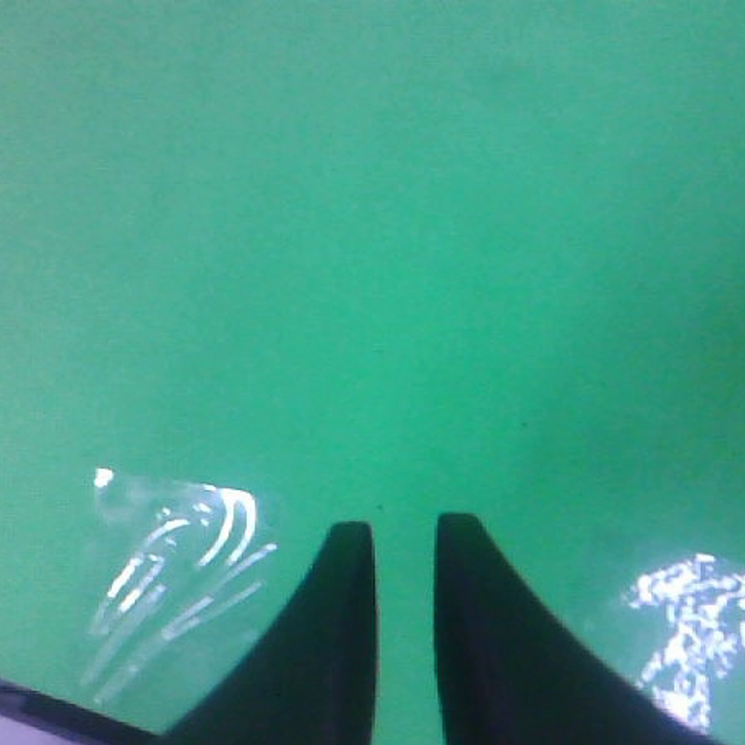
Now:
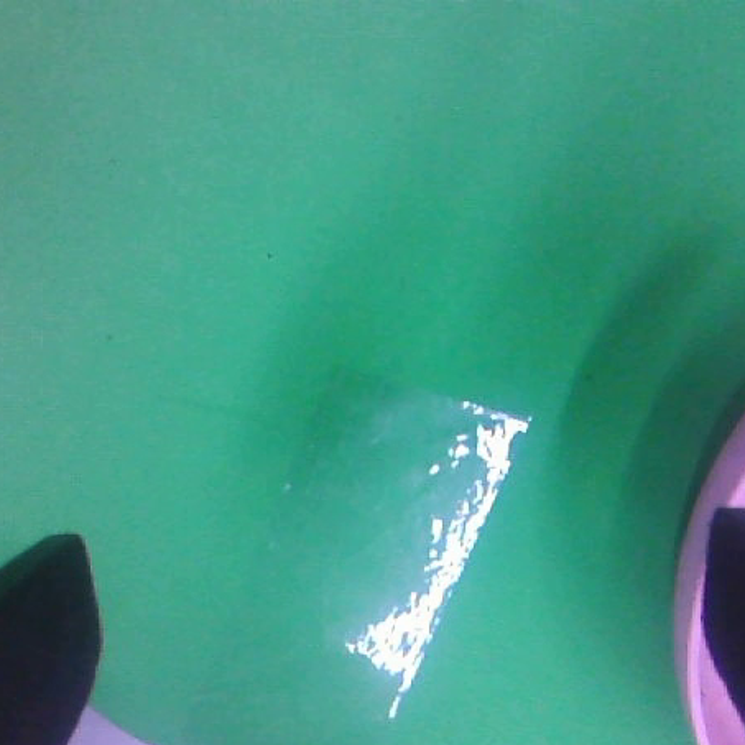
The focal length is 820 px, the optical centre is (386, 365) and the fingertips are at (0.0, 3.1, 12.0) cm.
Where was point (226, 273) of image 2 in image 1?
[483, 443]
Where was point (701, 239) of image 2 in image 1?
out of view
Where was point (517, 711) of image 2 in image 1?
out of view
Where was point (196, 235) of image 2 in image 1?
[454, 411]
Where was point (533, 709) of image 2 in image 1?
out of view
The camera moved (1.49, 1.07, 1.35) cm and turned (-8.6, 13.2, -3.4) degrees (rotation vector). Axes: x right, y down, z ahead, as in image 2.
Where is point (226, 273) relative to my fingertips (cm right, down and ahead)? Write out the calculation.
Match in image 1: (483, 443)
Lens distortion: small
Without the rotation = (483, 443) rotated by (8.6, -13.2, 3.4) degrees = (292, 319)
Shift in x = 292 − 226 = 66 px
Pixels from centre = 292 − 386 = -94 px
Depth = (focal length × move right − pixels from centre × move ahead) / shift = (820 × 1.49 − (-94) × 1.35) / 66 = (1221.8 − (-126.9)) / 66 = 1348.7 / 66 = 20.4 cm
Right of the camera = (x − centre x) × depth / focal length = (226 − 386) × 20.4 / 820 = -4.0 cm
Down from the camera = (y − centre y) × depth / focal length = (273 − 365) × 20.4 / 820 = -2.3 cm
From the fingertips = (right, down, depth) − fingertips = (-4.0, -2.3, 20.4) − (0.0, 3.1, 12.0) = (-4.0, -5.4, 8.4) cm
Would closing now pinch that exact spot? no
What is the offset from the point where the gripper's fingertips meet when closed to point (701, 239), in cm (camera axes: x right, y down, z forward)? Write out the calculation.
Match in image 1: out of view, so can't triangulate
Depth ≈ 21.7 cm
Right of the camera = (x − centre x) × depth / focal length = (701 − 386) × 21.7 / 820 = 8.3 cm
Down from the camera = (y − centre y) × depth / focal length = (239 − 365) × 21.7 / 820 = -3.3 cm
From the fingertips = (right, down, depth) − fingertips = (8.3, -3.3, 21.7) − (0.0, 3.1, 12.0) = (8.3, -6.4, 9.7) cm
Would closing now pinch that exact spot? no
